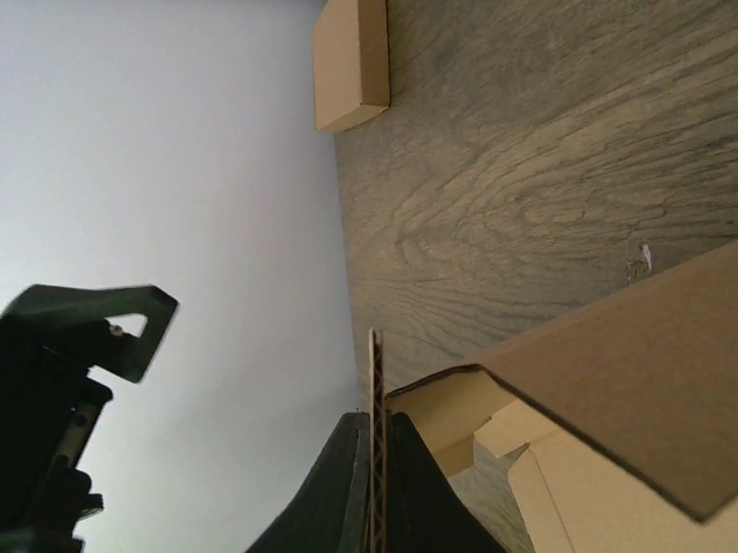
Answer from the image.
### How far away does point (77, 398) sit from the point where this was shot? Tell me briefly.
Roughly 22.2 centimetres from the viewpoint.

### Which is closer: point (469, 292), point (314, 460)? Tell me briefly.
Going with point (469, 292).

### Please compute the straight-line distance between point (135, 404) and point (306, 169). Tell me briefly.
Approximately 43.4 centimetres.

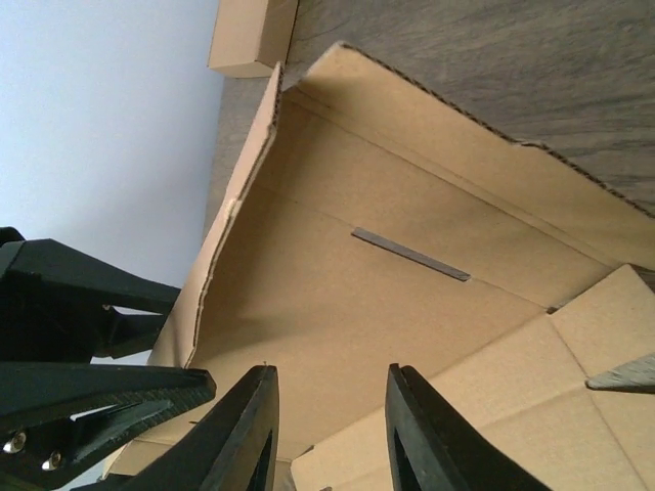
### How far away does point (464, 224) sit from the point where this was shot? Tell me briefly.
Roughly 11.9 centimetres from the viewpoint.

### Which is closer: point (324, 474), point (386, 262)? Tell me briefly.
Going with point (386, 262).

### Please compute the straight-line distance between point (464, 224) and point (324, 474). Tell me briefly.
Approximately 23.9 centimetres.

